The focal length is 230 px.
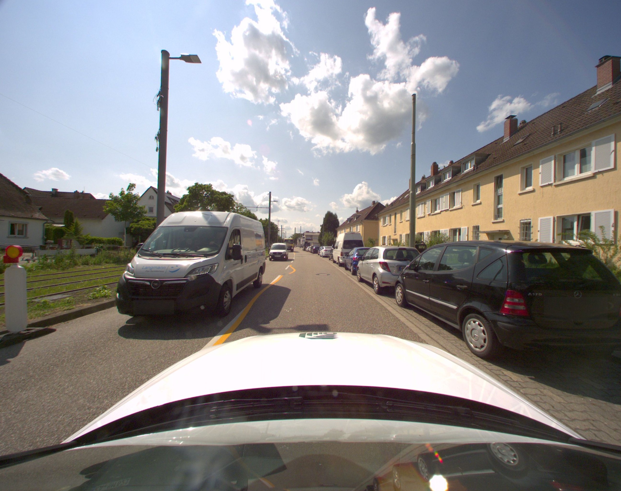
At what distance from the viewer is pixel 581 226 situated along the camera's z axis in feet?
34.6

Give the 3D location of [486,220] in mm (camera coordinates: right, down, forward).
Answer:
(11161, -1488, 15071)

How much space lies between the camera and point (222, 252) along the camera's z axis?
5.48 meters

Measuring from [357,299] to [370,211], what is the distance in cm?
4057

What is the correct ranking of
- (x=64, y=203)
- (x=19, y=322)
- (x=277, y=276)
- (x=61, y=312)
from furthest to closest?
(x=64, y=203), (x=277, y=276), (x=61, y=312), (x=19, y=322)

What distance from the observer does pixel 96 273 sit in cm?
1143

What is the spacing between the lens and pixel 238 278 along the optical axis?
600 centimetres

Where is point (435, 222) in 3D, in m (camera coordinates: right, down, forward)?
(10.87, -1.96, 20.91)

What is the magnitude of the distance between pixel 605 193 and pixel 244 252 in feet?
45.5

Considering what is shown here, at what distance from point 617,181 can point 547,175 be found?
269 cm

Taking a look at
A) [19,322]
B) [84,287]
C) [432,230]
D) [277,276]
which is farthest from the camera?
[432,230]

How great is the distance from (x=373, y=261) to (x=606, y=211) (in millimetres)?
9837

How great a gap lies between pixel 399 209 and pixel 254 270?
25.1 metres

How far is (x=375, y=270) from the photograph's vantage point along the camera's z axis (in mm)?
7043

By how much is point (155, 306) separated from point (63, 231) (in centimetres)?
3445

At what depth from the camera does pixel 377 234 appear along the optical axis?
4402 cm

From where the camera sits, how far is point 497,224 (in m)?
14.3

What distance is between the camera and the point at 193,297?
15.5 ft

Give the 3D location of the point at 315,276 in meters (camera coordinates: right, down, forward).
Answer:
(0.03, 1.55, 11.44)

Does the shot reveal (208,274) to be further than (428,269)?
Yes

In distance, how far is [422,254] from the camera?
5.00 meters

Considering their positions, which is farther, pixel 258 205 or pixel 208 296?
pixel 258 205

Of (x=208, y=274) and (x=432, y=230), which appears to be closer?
(x=208, y=274)
